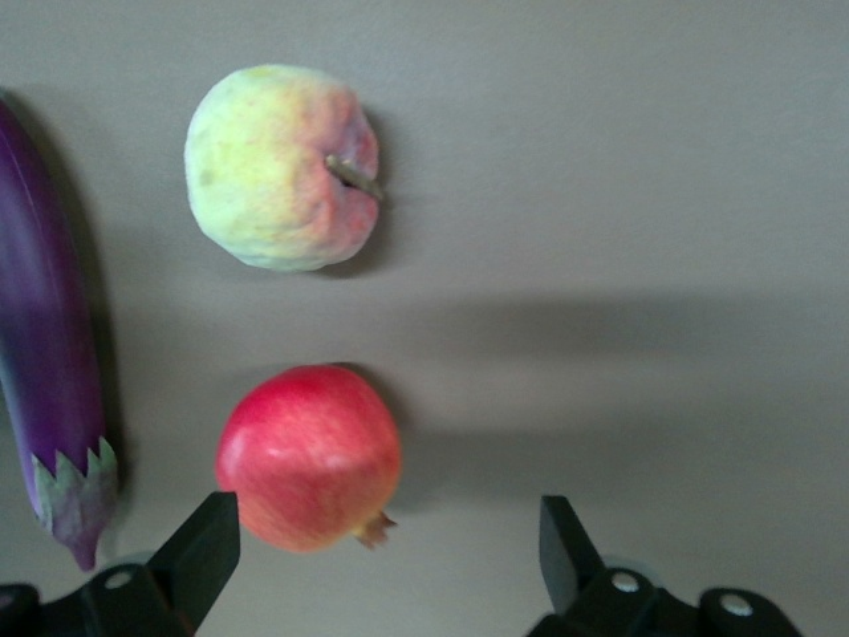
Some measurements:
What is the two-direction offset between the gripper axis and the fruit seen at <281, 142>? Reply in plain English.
39 millimeters to the left and 118 millimeters up in the tool frame.
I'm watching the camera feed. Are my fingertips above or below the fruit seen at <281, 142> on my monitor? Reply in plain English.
In the picture, the fingertips are below the fruit seen at <281, 142>.
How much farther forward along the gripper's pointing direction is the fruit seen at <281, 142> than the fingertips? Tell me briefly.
Estimated 25 millimeters.
